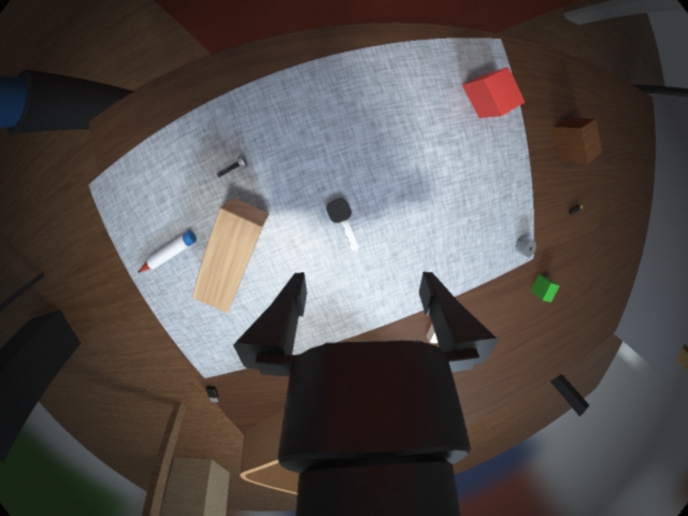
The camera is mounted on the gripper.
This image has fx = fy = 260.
Seen from the camera, the USB stick at column 212, row 393 lies at a depth of 0.309 m.
The distance from the camera to the marker at column 169, row 251 is 0.220 m.
As the crow flies, the USB stick at column 212, row 393 to the key at column 342, row 217 is 0.307 m.
From where the picture was taken, the block at column 228, row 253 is about 0.200 m away.
From the camera's viewpoint, the farther of the bolt at column 233, row 166 and the key at column 342, row 217 is the key.
distance from the marker at column 169, row 251 to the gear at column 526, row 246 is roughly 0.403 m
Out of the surface at column 372, row 84 and the surface at column 127, row 289, the one further from the camera is the surface at column 127, row 289.
The estimated depth of the gear at column 526, row 246 from the camera is 0.272 m.
